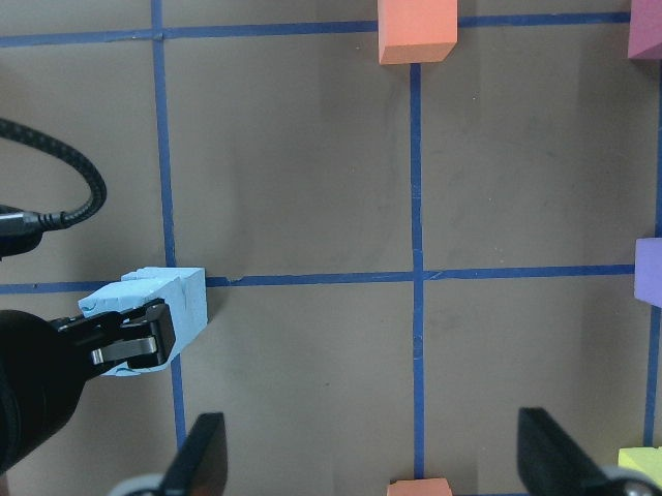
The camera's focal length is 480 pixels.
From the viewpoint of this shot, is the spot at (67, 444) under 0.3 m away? no
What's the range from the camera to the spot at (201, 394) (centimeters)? about 49.2 cm
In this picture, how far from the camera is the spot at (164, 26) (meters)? about 0.449 m
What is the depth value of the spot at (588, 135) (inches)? about 18.0 in
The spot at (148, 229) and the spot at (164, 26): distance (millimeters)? about 193 mm
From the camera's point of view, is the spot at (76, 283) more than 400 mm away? yes
